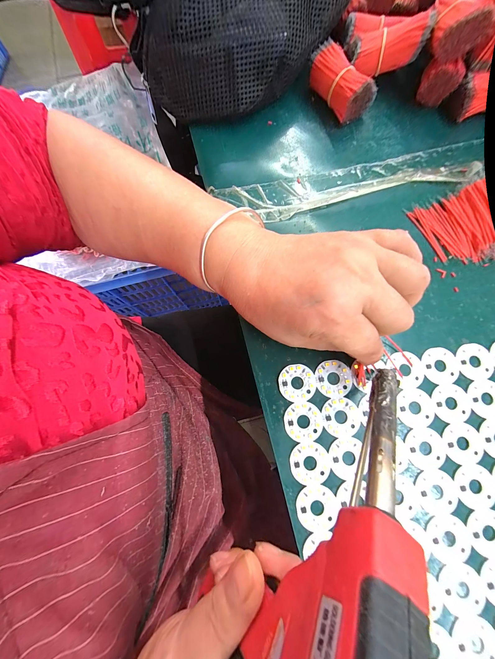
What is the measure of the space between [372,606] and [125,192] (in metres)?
0.261

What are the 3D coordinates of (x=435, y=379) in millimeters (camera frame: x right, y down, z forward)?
(158, 42, 192)

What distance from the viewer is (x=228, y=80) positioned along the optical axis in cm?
22.7

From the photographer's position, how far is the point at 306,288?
0.132m

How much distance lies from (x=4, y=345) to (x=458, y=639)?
0.335 metres

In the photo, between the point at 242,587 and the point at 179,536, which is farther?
the point at 179,536

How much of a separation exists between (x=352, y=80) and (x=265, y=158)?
0.355 ft

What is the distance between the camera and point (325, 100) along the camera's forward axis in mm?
254

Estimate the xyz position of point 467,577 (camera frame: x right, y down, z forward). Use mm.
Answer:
(157, 177, 163)

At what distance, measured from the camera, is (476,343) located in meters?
0.200

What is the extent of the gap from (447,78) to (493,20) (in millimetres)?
37

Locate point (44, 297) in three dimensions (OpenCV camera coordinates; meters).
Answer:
(-0.136, -0.022, 0.153)

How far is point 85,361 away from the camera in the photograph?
0.499 feet

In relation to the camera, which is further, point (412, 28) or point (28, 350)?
point (412, 28)

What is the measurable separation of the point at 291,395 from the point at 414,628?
0.409 ft

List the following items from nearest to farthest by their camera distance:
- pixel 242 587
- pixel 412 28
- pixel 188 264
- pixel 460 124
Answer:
pixel 242 587, pixel 188 264, pixel 412 28, pixel 460 124

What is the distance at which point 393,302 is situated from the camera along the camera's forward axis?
13.3 cm

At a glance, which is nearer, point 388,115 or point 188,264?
point 188,264

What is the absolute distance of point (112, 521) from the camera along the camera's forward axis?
140 mm

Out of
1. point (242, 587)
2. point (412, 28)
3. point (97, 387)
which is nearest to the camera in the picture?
point (242, 587)

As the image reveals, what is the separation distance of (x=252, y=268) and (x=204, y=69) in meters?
0.223

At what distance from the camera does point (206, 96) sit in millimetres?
234

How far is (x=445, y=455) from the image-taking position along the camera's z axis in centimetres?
17.9
